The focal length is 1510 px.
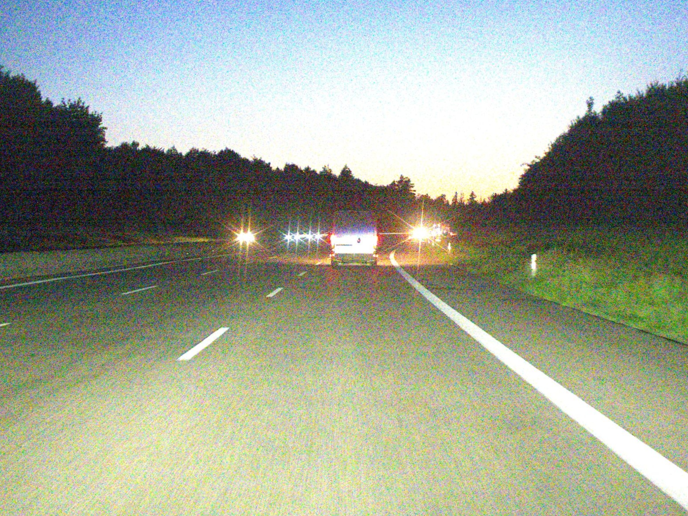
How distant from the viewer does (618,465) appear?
10.0 meters

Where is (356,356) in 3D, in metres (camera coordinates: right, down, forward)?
(0.15, 1.19, 18.32)

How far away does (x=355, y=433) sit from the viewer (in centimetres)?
1144

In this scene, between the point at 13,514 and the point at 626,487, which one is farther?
the point at 626,487

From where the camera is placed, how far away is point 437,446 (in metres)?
10.8

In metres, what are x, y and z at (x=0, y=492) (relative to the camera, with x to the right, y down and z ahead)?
(-1.95, 1.32, 8.59)

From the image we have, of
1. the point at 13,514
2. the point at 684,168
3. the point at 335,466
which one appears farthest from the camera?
the point at 684,168

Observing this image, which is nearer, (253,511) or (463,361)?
(253,511)

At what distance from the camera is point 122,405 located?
13.0 metres

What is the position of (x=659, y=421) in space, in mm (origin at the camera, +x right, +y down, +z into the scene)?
(2585, 1333, 12383)

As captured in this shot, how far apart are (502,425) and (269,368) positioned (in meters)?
5.19

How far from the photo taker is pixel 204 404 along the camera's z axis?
13.1 meters

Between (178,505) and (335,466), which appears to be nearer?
(178,505)

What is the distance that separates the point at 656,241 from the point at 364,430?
119ft

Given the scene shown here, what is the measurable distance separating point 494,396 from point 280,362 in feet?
12.5

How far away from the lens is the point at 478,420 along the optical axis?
1227 cm

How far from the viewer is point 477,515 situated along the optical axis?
8.19 metres

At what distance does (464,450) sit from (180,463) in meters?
2.02

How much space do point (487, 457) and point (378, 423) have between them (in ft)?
6.34

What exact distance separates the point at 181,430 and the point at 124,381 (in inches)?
147

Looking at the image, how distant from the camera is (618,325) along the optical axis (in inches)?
989

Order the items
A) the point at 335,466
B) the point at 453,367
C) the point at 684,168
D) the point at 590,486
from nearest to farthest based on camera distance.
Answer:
the point at 590,486, the point at 335,466, the point at 453,367, the point at 684,168

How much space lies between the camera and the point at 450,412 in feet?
42.4
